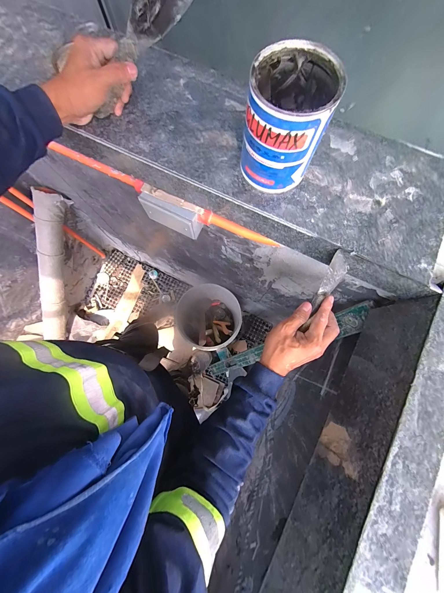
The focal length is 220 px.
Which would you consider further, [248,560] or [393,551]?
[248,560]

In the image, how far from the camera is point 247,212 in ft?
1.160

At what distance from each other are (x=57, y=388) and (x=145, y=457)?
0.363 ft

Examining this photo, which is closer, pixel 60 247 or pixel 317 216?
pixel 317 216

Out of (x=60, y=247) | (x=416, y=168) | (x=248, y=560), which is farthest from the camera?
(x=60, y=247)

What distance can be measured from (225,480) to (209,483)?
0.071ft

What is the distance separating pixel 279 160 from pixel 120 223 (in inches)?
31.20

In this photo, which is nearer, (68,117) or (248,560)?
(68,117)

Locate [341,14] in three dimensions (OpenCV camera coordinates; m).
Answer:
(0.215, -0.505, 0.402)

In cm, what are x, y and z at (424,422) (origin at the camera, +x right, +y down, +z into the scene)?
(25.2, 15.6, 27.9)

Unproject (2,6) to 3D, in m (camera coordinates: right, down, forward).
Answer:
(-0.402, -0.530, 0.410)

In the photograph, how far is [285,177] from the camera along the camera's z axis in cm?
31.0

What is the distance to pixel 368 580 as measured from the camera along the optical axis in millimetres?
245

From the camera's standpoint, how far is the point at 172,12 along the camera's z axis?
11.73 inches

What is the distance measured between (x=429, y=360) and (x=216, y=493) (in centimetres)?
32.8

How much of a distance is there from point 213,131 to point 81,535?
1.565 ft

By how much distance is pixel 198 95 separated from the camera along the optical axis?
15.01 inches

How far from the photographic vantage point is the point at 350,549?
25.9 centimetres

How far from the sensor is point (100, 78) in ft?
1.012

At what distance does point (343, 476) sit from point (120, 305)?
4.453 ft

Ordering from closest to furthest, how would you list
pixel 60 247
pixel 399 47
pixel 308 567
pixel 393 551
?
pixel 393 551 → pixel 308 567 → pixel 399 47 → pixel 60 247

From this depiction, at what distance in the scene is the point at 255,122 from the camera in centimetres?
25.7

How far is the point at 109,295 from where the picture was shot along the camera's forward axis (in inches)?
55.86
